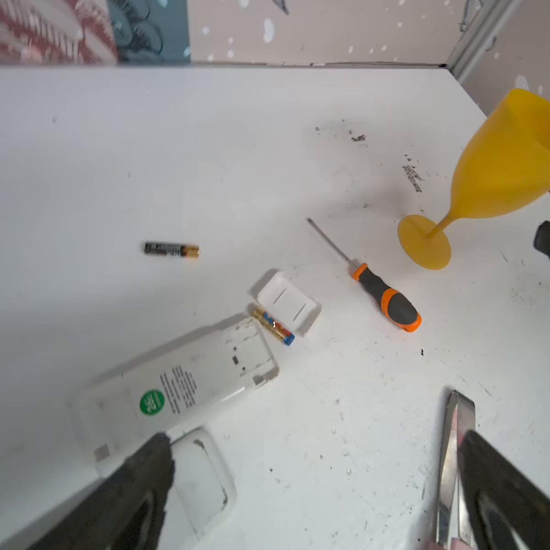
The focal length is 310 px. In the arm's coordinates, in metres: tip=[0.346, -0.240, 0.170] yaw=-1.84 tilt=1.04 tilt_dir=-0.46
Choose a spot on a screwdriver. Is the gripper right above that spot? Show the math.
Screwdriver: pixel (396, 306)
Where the gripper would land: (240, 461)
Error right in the image ≈ 0.132 m
Error up in the image ≈ 0.122 m
Image right, in the arm's axes = (cos(yaw), sin(yaw)) = (cos(-1.84), sin(-1.84)) = (-0.266, -0.964)
Image up, in the arm's axes = (-sin(yaw), cos(yaw)) = (0.964, -0.266)
Move = error right · image right + error up · image up = 0.132 · (-0.266, -0.964) + 0.122 · (0.964, -0.266) = (0.082, -0.160) m
Target = tip + move = (0.346, -0.240) + (0.082, -0.160) = (0.428, -0.400) m
Distance to move = √(0.082² + (-0.160)²) = 0.180 m
Lined up (within 0.02 m)? 0.180 ≥ 0.02, so no
